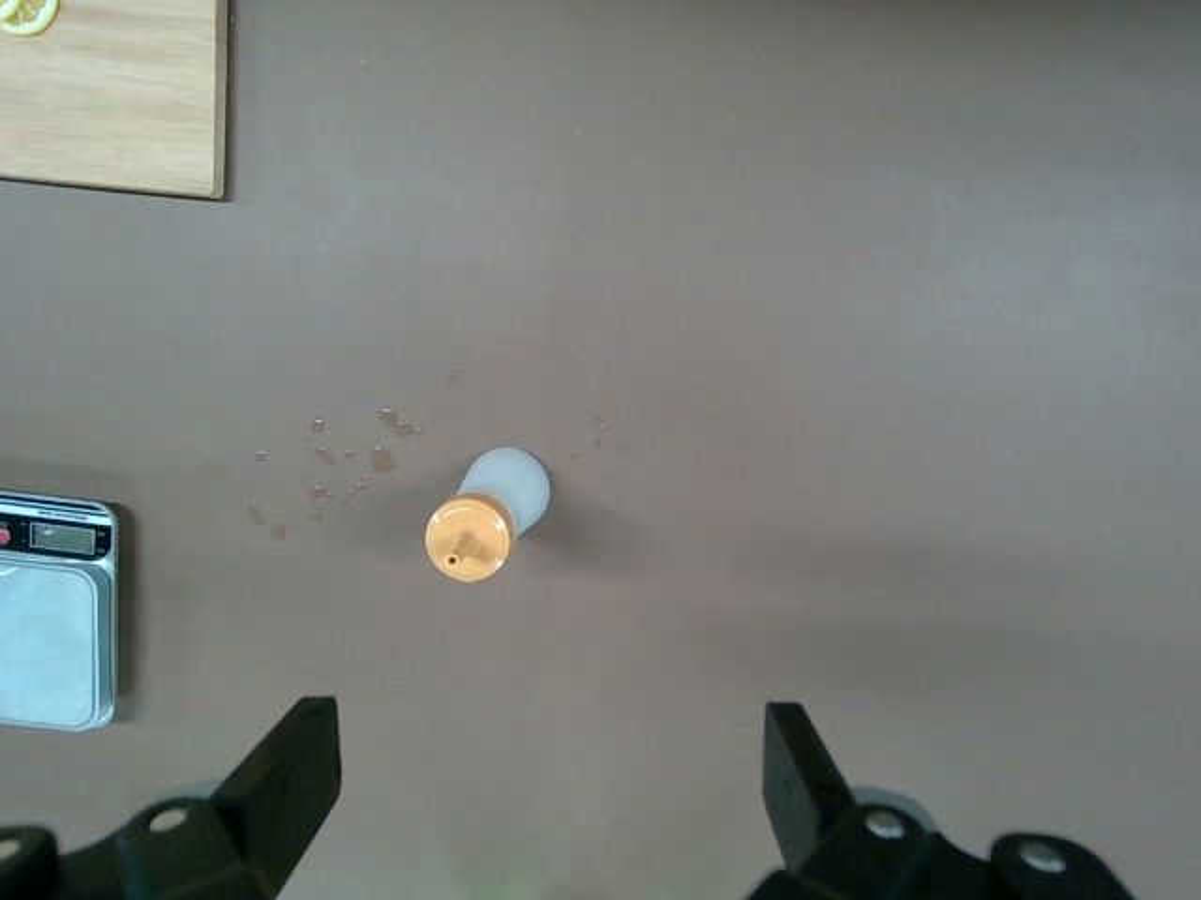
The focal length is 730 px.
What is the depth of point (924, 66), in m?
0.548
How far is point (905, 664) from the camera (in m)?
0.624
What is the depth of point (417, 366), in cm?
59.4
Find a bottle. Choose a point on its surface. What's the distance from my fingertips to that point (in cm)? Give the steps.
Where the fingertips would meet: at (557, 717), depth ~ 16.4 cm
Bottle: at (501, 497), depth ~ 48.7 cm
Ahead = object depth - fingertip depth = 48.7 - 16.4 = 32.3 cm
Right of the fingertips ~ -5.8 cm
Down from the fingertips ~ -3.0 cm
Straight-line distance = sqrt(ahead**2 + right**2 + down**2) = sqrt(32.3**2 + (-5.8)**2 + (-3.0)**2) = 33.0 cm
